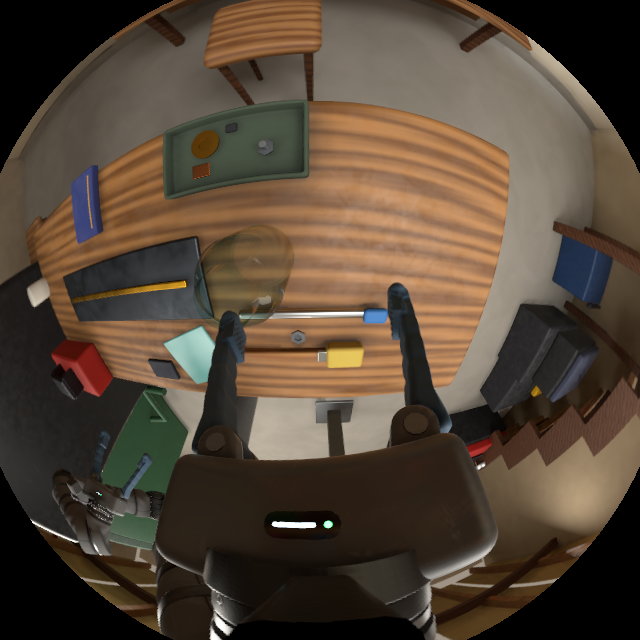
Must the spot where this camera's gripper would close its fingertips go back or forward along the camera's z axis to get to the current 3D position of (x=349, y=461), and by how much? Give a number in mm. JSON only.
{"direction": "back", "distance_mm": 128}

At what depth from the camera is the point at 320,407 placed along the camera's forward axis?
1879mm

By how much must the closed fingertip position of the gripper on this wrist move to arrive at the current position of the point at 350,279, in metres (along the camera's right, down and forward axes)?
(0.063, -0.069, 0.214)

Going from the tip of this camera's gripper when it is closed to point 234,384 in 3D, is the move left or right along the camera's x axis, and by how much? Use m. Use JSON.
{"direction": "left", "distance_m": 0.048}

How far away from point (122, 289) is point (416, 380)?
594mm

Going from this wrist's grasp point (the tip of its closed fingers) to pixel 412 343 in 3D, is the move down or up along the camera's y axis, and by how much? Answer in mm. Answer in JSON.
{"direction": "down", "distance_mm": 19}

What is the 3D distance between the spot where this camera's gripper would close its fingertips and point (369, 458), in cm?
13.7

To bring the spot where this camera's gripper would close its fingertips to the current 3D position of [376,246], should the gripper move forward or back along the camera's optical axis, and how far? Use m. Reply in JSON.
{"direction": "forward", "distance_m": 0.181}

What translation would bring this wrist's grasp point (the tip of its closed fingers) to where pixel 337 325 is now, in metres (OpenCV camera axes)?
(0.042, 0.018, 0.267)

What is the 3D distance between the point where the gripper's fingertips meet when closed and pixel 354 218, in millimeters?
237

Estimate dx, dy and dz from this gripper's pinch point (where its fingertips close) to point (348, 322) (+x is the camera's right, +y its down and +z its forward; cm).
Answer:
(6.5, 1.2, 26.3)

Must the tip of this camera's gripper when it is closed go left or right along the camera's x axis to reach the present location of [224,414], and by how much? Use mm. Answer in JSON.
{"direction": "left", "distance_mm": 40}

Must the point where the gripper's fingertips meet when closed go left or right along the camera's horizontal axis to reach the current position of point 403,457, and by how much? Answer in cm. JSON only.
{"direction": "right", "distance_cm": 2.8}

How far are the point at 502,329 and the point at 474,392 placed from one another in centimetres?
93.5

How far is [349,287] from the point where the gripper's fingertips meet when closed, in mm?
238

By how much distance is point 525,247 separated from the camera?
1100mm

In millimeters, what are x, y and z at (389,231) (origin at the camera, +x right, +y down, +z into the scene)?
(124, -158, 343)

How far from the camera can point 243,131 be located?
23.7 cm

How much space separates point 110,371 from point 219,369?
909mm

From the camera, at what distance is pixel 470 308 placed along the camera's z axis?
0.429 m
